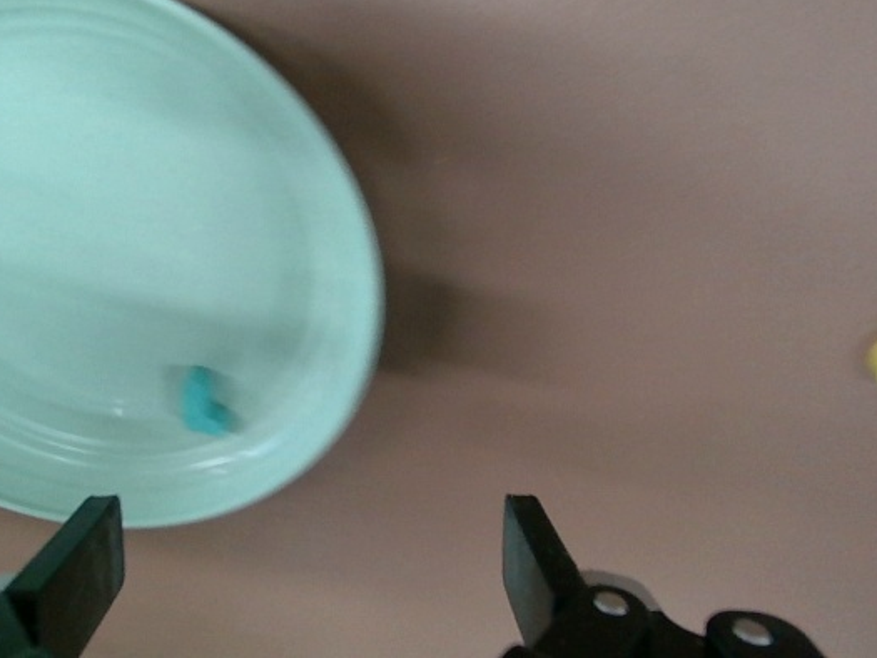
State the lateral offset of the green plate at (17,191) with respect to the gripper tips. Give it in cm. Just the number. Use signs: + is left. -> 9.9
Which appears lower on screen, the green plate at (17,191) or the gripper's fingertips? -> the gripper's fingertips
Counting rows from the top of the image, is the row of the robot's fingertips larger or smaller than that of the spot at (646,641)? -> smaller
